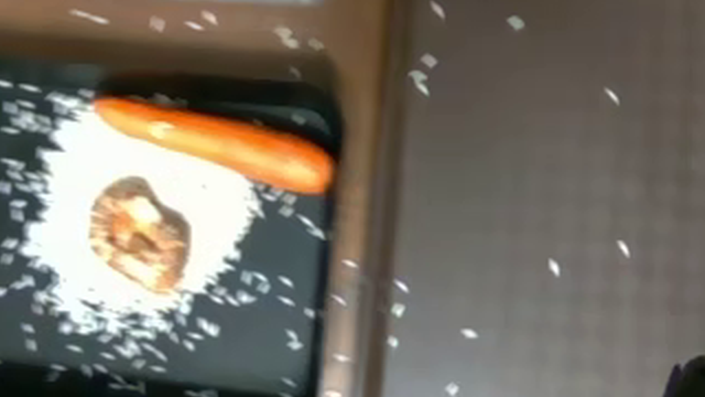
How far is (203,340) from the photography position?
15.77 inches

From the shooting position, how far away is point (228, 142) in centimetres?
38.1

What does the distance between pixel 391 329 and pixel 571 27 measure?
19.6cm

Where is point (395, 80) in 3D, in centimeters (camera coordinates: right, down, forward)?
(2.4, -6.7, 40.2)

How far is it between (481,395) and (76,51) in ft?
0.987

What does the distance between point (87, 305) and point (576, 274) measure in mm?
271

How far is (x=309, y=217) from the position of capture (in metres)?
0.400

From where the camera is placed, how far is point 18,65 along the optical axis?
1.335 ft

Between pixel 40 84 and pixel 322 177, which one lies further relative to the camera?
pixel 40 84

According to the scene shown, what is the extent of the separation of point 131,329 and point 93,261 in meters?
0.044

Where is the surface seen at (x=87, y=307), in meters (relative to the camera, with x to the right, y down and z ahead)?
(-0.149, 0.061, 0.403)

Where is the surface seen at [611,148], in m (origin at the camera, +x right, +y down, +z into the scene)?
(0.142, -0.028, 0.397)

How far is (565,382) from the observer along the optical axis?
0.394 m

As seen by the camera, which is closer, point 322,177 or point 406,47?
point 322,177

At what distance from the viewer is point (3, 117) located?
0.407m

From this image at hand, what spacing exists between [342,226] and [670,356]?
0.188m

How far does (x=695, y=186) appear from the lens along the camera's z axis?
39.5cm

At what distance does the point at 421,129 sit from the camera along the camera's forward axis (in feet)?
1.314

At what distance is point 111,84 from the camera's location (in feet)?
1.340

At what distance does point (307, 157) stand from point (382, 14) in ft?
0.320
